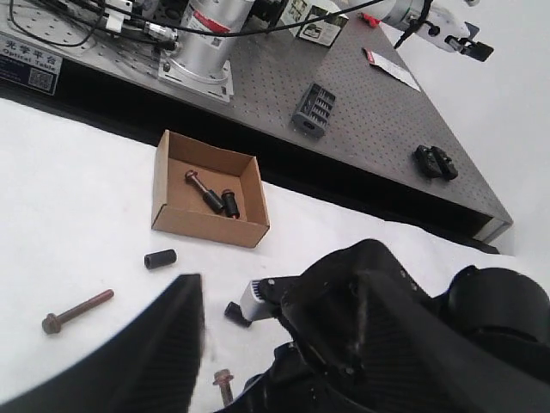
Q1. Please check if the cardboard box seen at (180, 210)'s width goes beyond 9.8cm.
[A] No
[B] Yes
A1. B

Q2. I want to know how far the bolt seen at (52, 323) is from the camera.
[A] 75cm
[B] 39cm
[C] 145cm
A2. B

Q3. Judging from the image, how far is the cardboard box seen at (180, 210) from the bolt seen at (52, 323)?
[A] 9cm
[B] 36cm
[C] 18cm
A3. C

